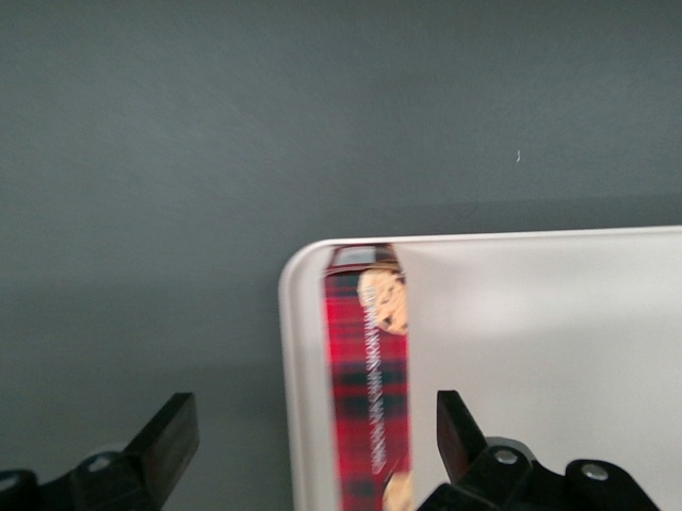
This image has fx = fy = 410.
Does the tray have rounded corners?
Yes, the corner of the tray that can be seen is rounded.
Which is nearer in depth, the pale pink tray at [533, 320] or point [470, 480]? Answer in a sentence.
When the pale pink tray at [533, 320] and point [470, 480] are compared by distance to the camera, the closer is point [470, 480].
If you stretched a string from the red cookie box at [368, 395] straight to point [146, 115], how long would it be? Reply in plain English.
Straight-line distance, the red cookie box at [368, 395] to point [146, 115]: 21.0 centimeters.
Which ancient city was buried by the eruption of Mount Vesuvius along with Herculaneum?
Pompeii was buried by the eruption in AD 79.
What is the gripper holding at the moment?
Nothing
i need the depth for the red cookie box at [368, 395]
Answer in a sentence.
The red cookie box at [368, 395] sits 19.5 centimeters from the camera.
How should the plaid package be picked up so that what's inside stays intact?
Grip it gently by its long sides without squeezing hard, since the cookies pictured on it suggest the contents could crumble.
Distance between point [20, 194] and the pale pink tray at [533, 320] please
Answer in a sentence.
Going straight from point [20, 194] to the pale pink tray at [533, 320] covers 33.7 centimeters.
